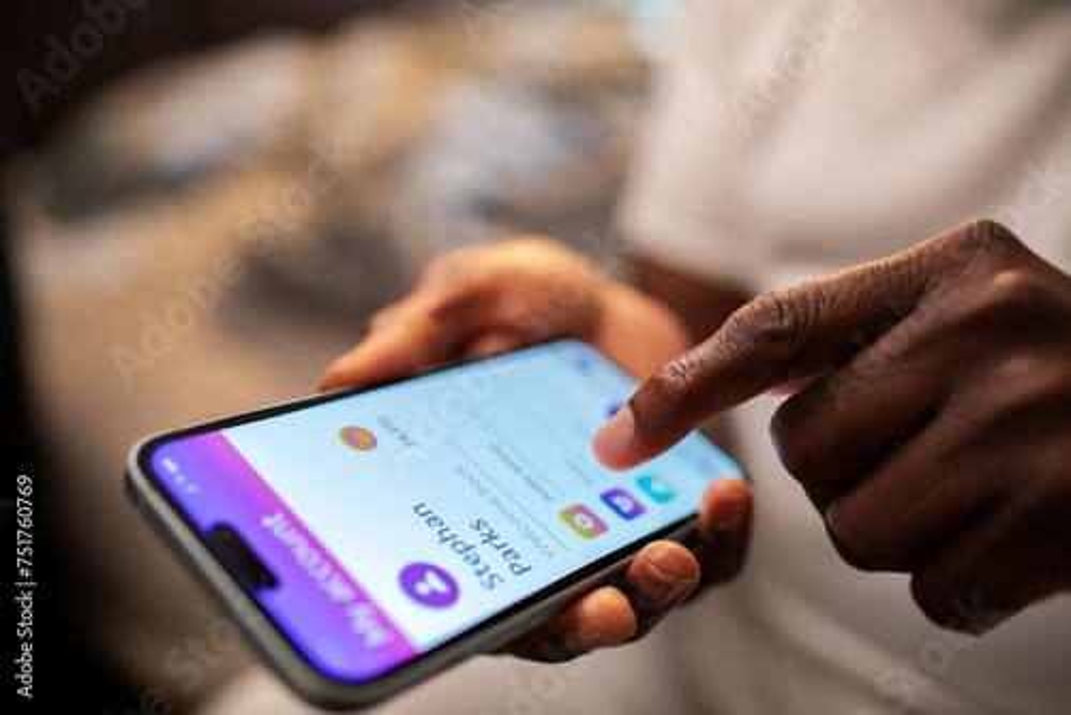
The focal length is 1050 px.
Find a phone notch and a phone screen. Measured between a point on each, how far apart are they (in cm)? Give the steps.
Phone notch: pixel (240, 559), depth: about 22.3 cm
Phone screen: pixel (427, 499), depth: about 24.4 cm
Offset across the image: about 3.9 cm
Depth offset = 24.4 - 22.3 = 2.1 cm
Total distance = sqrt(offset across the image^2 + depth offset^2) = sqrt(3.9^2 + 2.1^2) = 4.4 cm
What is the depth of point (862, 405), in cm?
21.0
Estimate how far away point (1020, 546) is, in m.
0.200
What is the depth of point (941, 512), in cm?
20.7
